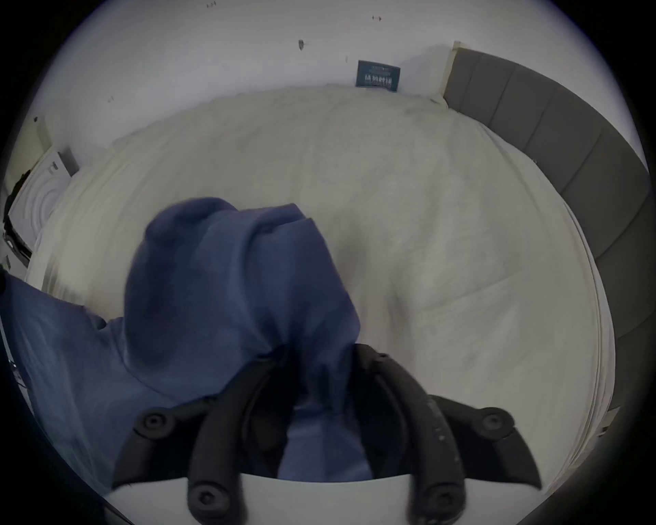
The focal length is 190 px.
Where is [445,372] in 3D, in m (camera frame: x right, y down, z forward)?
(0.075, 0.070, 0.097)

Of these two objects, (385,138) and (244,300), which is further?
(385,138)

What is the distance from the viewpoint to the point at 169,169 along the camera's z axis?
0.190 m

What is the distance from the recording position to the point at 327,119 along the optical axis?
25.6 centimetres

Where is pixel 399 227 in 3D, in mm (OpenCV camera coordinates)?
(57, -28, 147)

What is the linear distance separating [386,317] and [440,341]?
42 millimetres

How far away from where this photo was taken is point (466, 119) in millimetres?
374

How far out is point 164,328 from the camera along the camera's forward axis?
10.2 centimetres

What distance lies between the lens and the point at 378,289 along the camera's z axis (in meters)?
0.123

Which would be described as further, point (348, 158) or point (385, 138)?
point (385, 138)

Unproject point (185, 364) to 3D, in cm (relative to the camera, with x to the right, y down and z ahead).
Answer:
(-9.3, 6.6, 9.2)

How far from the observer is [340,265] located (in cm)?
13.0

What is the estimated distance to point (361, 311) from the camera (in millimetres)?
116

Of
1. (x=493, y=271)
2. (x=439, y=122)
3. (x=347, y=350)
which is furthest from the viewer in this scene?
(x=439, y=122)

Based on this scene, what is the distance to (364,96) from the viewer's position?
1.277ft

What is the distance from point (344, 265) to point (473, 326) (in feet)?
0.348

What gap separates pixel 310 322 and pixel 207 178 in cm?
18.8

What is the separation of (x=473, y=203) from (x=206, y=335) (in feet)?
0.891

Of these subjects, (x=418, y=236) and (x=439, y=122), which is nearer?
(x=418, y=236)

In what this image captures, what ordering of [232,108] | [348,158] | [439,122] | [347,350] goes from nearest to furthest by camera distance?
1. [347,350]
2. [348,158]
3. [439,122]
4. [232,108]

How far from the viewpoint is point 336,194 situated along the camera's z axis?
162 mm

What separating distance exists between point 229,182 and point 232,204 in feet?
0.116

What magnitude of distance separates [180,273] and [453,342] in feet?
0.674
